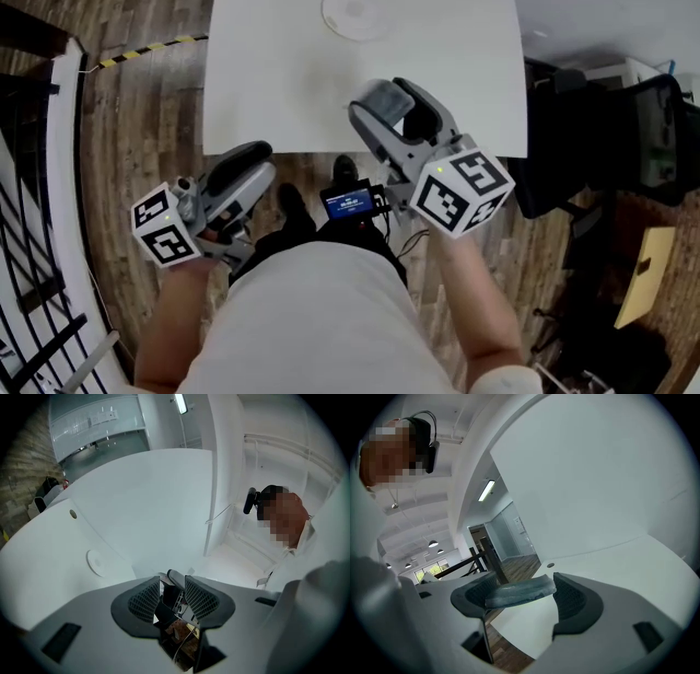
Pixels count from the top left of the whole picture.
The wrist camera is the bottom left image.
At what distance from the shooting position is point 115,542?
0.64 meters

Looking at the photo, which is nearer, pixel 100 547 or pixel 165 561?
pixel 100 547

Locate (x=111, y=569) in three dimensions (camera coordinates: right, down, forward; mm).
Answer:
(-464, 258, 484)

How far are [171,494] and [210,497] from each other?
0.71 meters

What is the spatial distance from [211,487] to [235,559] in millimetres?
2314

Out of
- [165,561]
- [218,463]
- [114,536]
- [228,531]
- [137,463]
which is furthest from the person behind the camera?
[228,531]

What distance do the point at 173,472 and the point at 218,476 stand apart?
0.73 meters

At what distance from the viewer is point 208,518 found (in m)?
1.41

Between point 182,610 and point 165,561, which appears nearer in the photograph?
point 182,610

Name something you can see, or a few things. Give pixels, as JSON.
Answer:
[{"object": "plate", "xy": [97, 563]}]

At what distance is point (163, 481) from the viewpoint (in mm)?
633

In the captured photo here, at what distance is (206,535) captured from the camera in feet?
5.50

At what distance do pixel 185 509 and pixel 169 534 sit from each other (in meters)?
0.35

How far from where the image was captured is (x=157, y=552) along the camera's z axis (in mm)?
1041

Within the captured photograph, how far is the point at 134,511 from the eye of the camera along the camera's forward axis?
62.2 centimetres

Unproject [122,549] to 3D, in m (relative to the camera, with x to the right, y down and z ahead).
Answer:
(-0.516, 0.154, 0.717)

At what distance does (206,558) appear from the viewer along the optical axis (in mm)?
2369

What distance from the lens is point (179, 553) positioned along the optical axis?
1.39m
